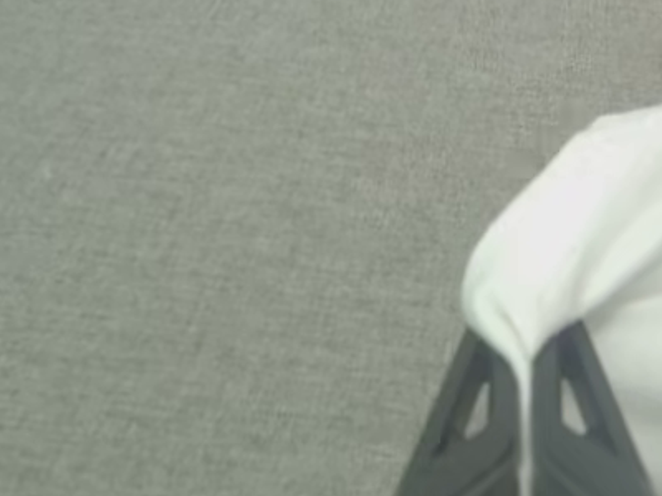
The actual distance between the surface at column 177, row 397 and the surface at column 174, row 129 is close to 92 mm.
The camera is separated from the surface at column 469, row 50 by 267 mm.
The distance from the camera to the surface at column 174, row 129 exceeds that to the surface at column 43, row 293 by 35 mm.
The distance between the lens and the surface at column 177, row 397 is 195 mm.
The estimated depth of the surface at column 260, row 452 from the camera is 182 mm.
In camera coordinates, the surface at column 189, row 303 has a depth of 211 mm.
